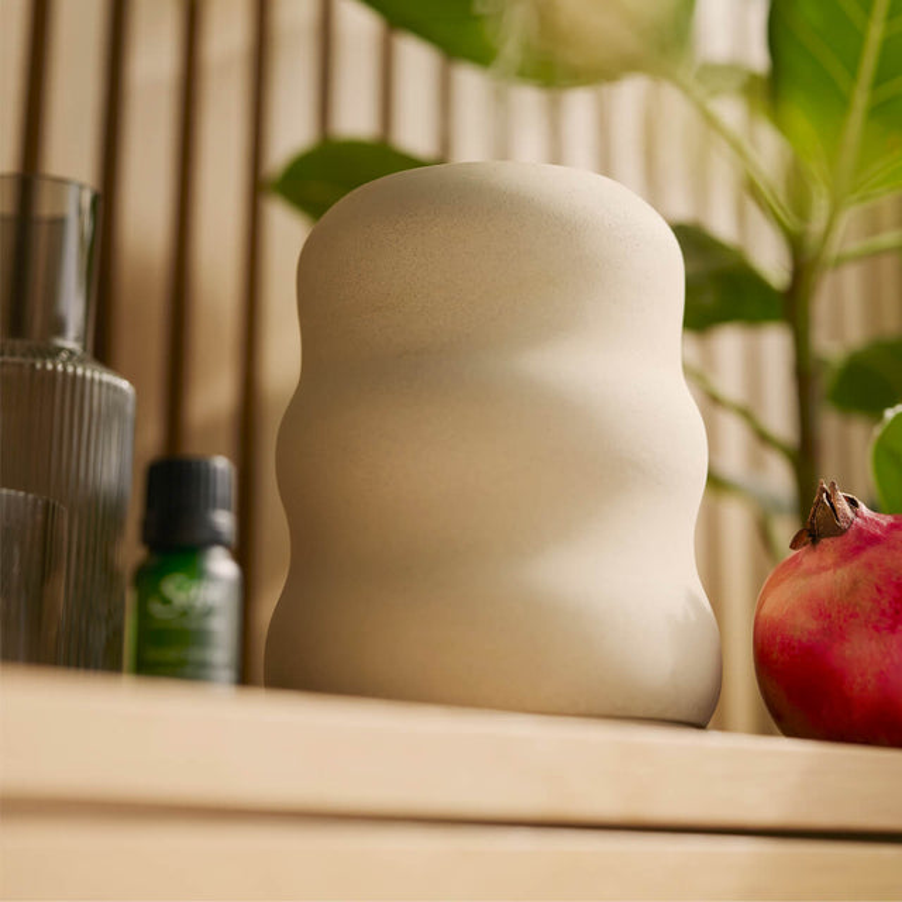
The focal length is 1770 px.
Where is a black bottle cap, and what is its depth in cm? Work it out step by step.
Pixel: (189, 502)
Opposite edges: (159, 547), (220, 457)
Size in the image = √((220 - 159)² + (547 - 457)²) = 109 px
True size ≈ 2.9 cm
Distance = focal length · true size / size in the image = 1770 · 2.9 / 109 = 47.1 cm
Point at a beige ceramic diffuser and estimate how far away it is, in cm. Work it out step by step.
Pixel: (495, 454)
Opposite edges: (470, 167), (516, 708)
Size in the image = √((516 - 470)² + (708 - 167)²) = 543 px
True size ≈ 15.3 cm
Distance = focal length · true size / size in the image = 1770 · 15.3 / 543 = 49.9 cm
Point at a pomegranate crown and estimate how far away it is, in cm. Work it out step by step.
Pixel: (828, 516)
Opposite edges: (794, 550), (847, 495)
Size in the image = √((847 - 794)² + (550 - 495)²) = 76 px
True size ≈ 2.4 cm
Distance = focal length · true size / size in the image = 1770 · 2.4 / 76 = 55.9 cm
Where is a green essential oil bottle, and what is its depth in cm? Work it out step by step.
Pixel: (188, 575)
Opposite edges: (182, 677), (193, 460)
Size in the image = √((193 - 182)² + (677 - 460)²) = 217 px
True size ≈ 5.7 cm
Distance = focal length · true size / size in the image = 1770 · 5.7 / 217 = 46.5 cm
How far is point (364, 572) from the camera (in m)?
0.491
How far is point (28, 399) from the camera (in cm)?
51.6
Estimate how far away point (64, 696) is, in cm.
36.5
